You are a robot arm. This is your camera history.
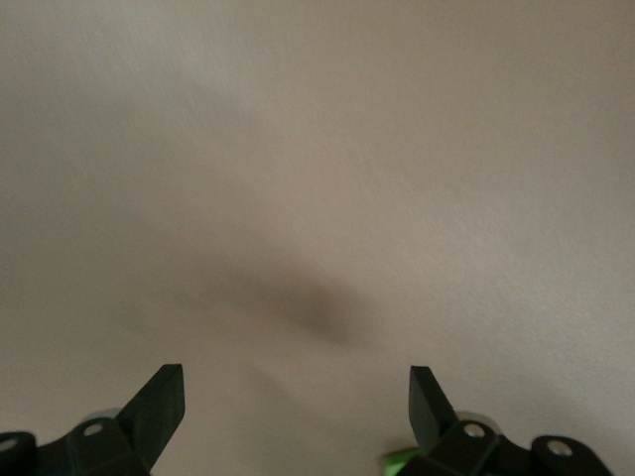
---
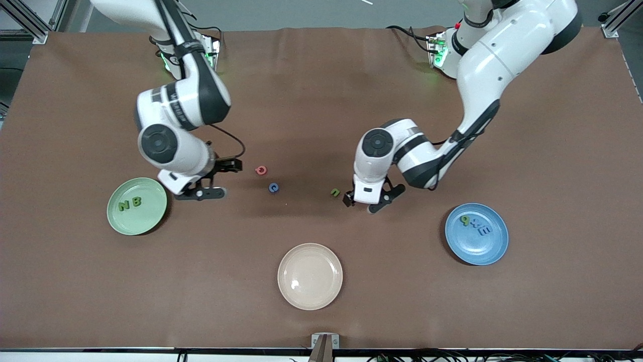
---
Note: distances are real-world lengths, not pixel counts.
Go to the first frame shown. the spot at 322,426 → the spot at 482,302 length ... 10 cm
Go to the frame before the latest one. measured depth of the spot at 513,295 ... 19 cm
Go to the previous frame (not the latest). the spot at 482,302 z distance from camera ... 19 cm
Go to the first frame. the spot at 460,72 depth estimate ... 18 cm
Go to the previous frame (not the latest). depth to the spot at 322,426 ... 20 cm
